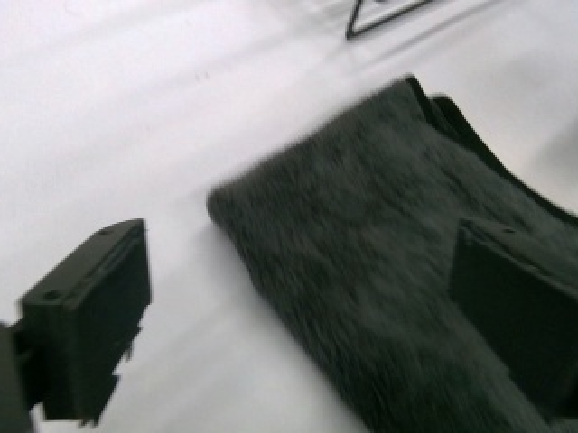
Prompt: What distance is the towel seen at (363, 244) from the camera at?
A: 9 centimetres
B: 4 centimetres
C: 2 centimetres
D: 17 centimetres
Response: D

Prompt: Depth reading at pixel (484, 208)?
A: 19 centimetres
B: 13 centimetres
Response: A

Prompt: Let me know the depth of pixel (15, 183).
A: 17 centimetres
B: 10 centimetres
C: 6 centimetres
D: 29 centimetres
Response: A

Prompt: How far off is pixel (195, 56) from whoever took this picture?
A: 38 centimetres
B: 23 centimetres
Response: B

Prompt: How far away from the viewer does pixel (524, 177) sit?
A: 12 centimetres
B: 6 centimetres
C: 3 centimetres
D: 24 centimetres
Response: D

